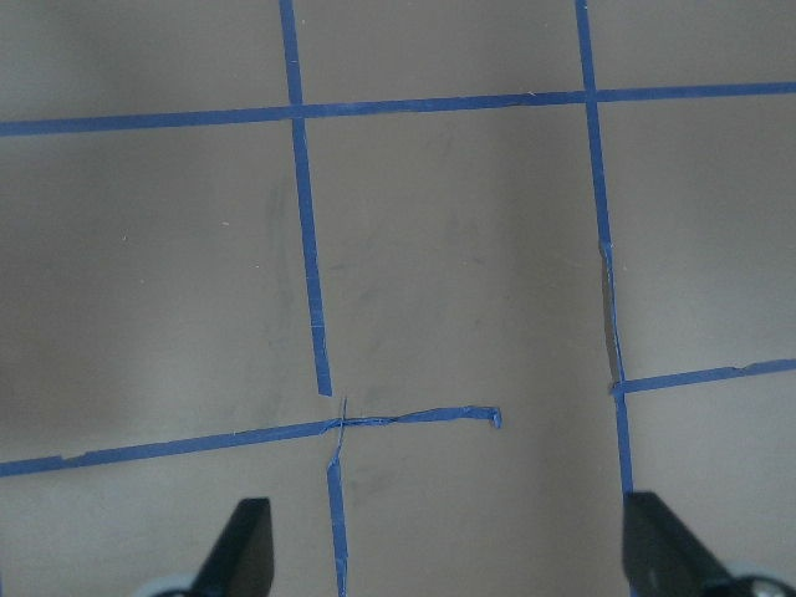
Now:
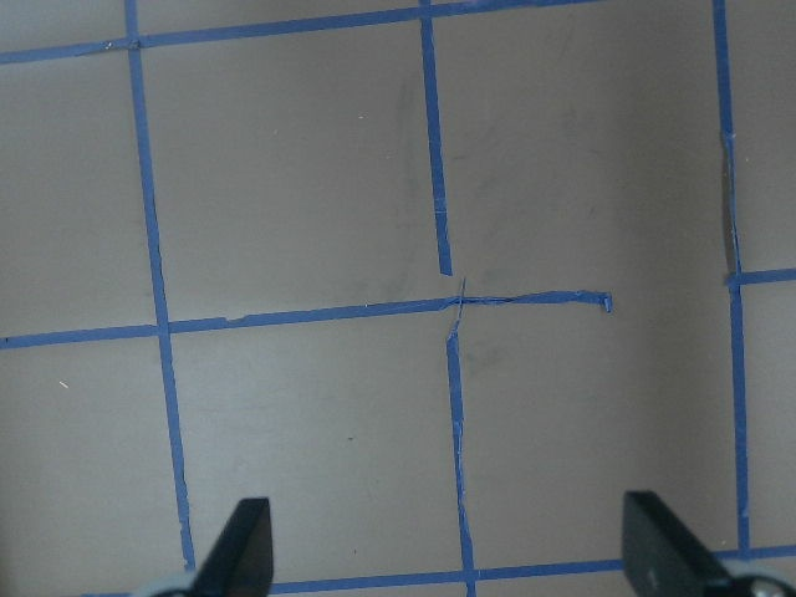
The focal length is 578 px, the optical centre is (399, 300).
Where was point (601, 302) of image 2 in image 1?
[490, 418]
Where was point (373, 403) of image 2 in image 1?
hidden
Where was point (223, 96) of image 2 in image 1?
[58, 197]
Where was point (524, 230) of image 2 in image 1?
[408, 344]
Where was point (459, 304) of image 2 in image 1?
[340, 426]
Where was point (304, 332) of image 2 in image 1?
[159, 468]
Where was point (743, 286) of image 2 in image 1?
[626, 395]
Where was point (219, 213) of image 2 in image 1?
[53, 332]
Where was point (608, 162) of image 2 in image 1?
[492, 272]
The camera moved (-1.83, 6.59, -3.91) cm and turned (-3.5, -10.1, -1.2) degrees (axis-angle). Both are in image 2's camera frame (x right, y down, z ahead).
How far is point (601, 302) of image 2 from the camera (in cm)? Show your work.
Match in image 1: (490, 418)
Lens distortion: small
Corrected for the turn = (490, 418) rotated by (3.5, 10.1, 1.2) degrees = (595, 389)
Disparity in y = 389 - 302 = 87 px
Pixels from centre = 389 - 300 = 89 px
Depth = (focal length × move down - pixels from centre × move ahead) / disparity = (578 × 6.59 - 89 × (-3.91)) / 87 = (3809.02 - (-347.99)) / 87 = 4157.01 / 87 = 47.8 cm
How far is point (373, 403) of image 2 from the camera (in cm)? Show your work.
Match in image 1: hidden, so can't triangulate
Depth ≈ 49.1 cm
